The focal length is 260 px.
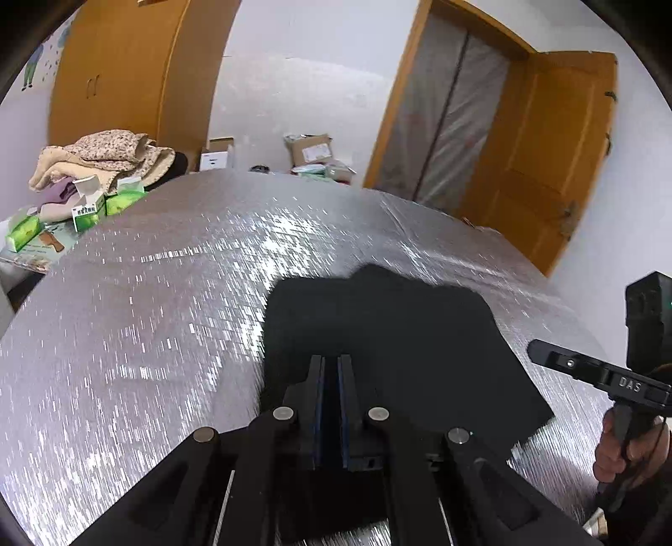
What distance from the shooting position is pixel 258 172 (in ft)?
1.76

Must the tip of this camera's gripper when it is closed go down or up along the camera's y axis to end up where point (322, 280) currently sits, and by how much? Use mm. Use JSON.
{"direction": "up", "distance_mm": 47}

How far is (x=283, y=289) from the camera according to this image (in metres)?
0.23

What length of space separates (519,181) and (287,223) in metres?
1.43

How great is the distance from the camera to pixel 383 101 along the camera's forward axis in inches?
43.27

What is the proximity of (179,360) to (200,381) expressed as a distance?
24mm

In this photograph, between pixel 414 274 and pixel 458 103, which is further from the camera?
pixel 458 103

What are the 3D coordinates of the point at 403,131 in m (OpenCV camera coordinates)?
(0.462, -1.064, 1.407)

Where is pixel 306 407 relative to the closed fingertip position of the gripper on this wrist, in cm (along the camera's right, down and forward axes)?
(-0.9, 0.4, -4.9)

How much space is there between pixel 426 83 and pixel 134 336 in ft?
6.20

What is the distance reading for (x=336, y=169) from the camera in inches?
45.10

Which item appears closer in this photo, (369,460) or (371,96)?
(369,460)

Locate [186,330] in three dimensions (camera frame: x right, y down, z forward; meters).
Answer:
(-0.112, 0.028, 0.173)

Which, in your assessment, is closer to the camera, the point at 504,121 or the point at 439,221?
the point at 439,221

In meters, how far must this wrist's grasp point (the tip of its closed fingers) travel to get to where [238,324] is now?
0.10

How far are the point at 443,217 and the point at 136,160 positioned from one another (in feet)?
2.85

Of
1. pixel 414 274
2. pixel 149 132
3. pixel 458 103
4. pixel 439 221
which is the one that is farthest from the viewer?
pixel 458 103

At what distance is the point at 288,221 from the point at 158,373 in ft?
0.88

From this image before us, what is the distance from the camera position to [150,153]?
1.768 feet

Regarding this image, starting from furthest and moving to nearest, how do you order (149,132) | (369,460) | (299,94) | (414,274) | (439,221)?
(299,94) → (149,132) → (439,221) → (414,274) → (369,460)

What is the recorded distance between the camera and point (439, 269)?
34.5 cm

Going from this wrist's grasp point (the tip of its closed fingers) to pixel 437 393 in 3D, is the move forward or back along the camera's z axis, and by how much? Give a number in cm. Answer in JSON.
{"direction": "forward", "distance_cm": 3.0}

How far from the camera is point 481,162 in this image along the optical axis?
1458 mm

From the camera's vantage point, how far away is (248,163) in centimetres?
128.0

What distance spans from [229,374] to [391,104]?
148.7 centimetres

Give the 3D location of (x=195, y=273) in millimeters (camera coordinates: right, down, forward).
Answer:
(-133, -19, 224)

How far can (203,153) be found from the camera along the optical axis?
112.2 cm
